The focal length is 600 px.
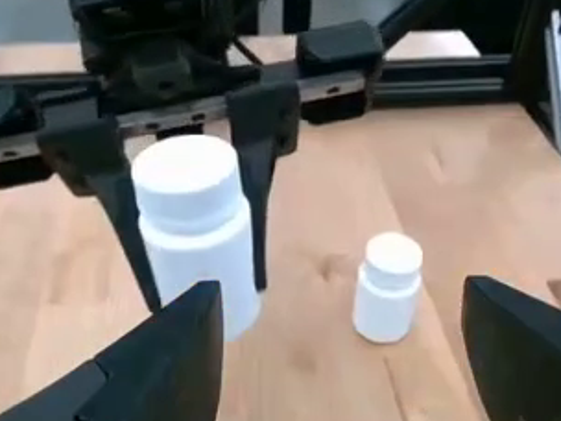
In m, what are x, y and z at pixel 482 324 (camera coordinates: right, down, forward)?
(0.033, 0.018, 0.097)

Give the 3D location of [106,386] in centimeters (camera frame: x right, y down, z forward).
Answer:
(-2.0, 2.0, 6.7)

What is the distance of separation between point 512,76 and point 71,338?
511 mm

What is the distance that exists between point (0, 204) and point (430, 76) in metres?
0.46

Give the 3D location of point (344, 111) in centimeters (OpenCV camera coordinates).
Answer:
(3.0, -4.7, 28.5)

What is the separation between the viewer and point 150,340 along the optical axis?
0.08m

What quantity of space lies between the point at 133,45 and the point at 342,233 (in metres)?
0.29

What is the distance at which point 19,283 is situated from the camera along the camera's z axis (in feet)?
1.45

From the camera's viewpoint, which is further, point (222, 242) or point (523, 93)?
point (523, 93)

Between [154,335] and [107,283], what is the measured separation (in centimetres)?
38.2

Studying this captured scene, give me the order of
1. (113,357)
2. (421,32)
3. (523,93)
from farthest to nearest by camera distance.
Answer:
(421,32), (523,93), (113,357)

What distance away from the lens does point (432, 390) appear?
386 mm

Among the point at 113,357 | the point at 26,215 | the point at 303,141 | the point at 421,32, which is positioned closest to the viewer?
the point at 113,357

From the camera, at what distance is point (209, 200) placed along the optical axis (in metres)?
0.19

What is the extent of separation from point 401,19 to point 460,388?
356mm

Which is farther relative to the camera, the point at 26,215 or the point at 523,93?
the point at 523,93

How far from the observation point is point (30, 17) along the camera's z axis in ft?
7.50

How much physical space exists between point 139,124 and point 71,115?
0.099 ft

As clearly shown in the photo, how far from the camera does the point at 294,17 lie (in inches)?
43.27

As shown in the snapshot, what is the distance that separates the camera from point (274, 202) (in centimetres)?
52.0

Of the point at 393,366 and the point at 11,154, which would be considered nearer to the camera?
the point at 11,154

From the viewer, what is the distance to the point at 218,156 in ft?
0.66

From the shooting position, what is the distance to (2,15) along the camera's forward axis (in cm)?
229.7
